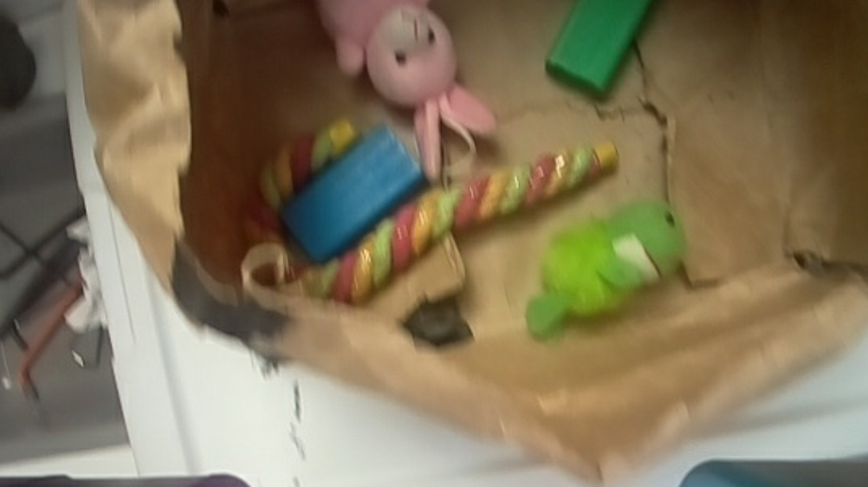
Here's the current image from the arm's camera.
How broad is the green plush bird at (607, 262)?
Answer:
Something like 3.6 centimeters.
Measure the straight-line distance from the pink bunny at (392, 28) to the blue block at (351, 192).
Answer:
Roughly 6.5 centimeters.
Depth reading at the green plush bird at (607, 262)?
Answer:
20.8 centimeters from the camera.
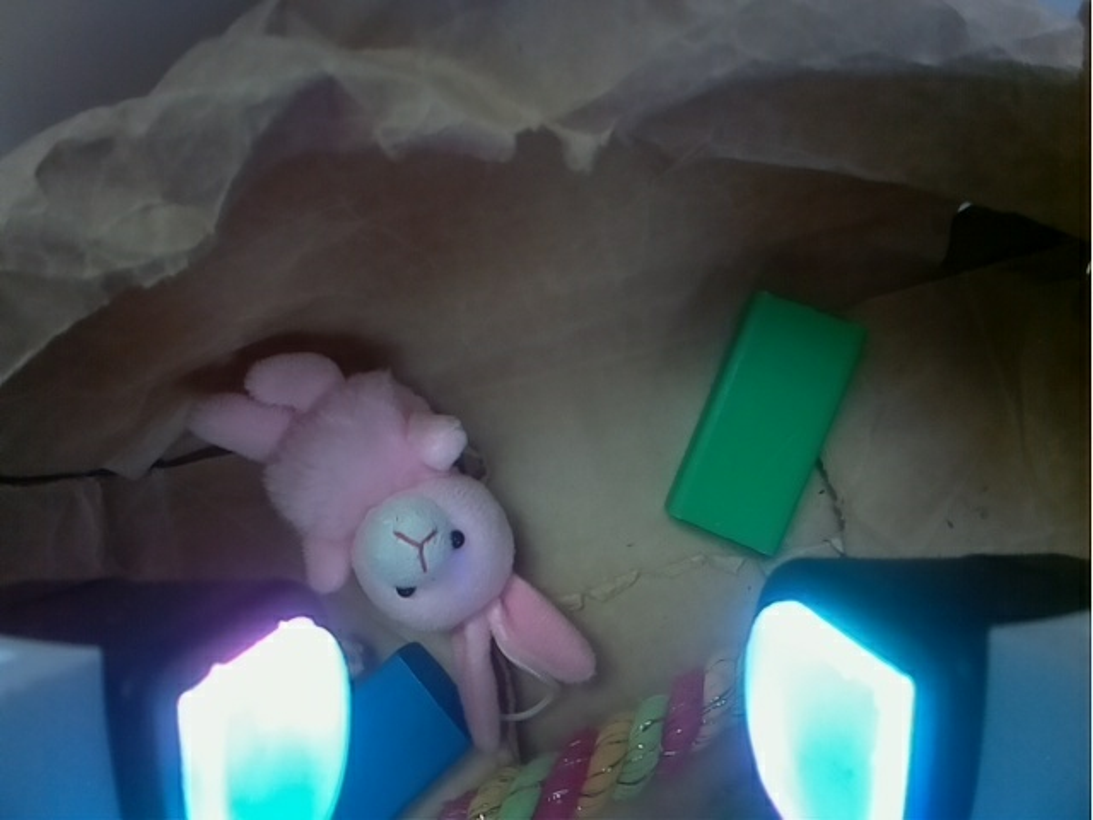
How broad is the green block at (769, 417)?
Answer:
Something like 2.9 centimeters.
Measure the straight-line distance from the green block at (769, 417) to the pink plush bunny at (402, 506).
Answer:
Roughly 8.8 centimeters.
Depth reading at the green block at (769, 417)?
Answer:
13.4 centimeters from the camera.
